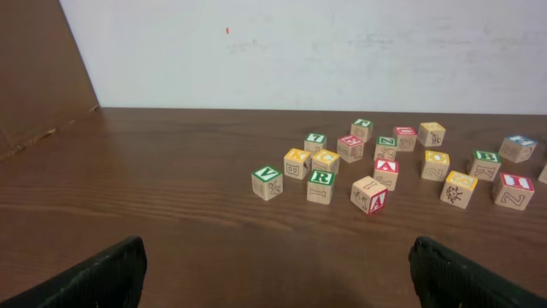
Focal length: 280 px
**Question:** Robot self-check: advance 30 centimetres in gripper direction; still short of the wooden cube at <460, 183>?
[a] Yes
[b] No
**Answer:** b

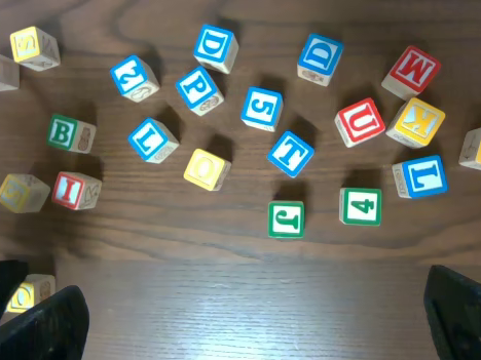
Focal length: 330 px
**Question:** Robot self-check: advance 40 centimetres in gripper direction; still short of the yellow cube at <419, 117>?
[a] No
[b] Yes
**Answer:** a

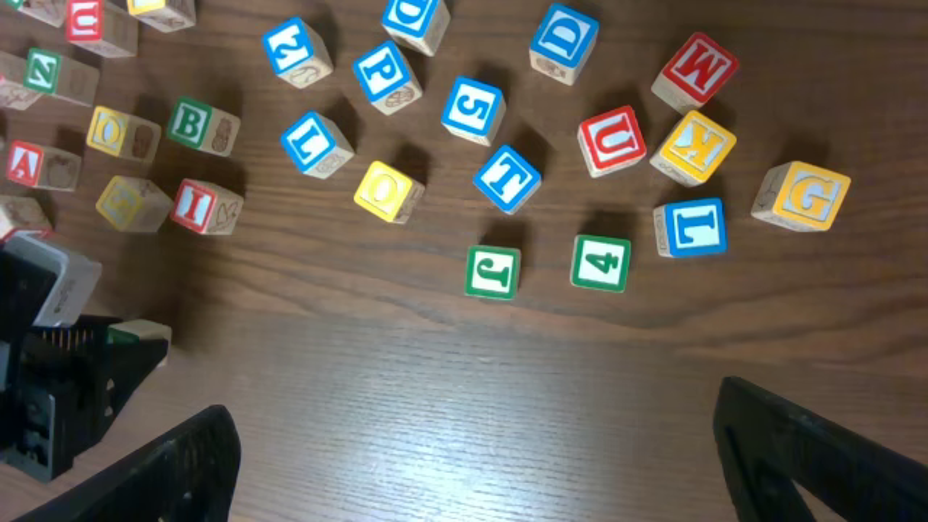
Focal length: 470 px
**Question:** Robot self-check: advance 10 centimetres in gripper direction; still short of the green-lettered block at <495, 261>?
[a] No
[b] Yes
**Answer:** b

